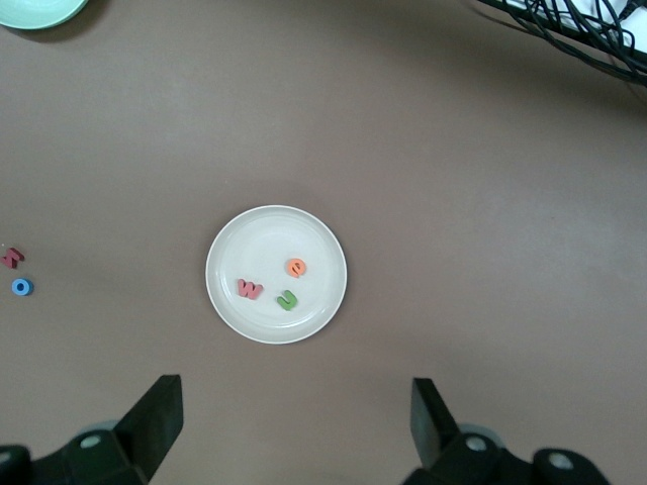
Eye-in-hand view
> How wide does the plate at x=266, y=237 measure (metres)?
0.199 metres
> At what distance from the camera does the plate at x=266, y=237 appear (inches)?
22.3 inches
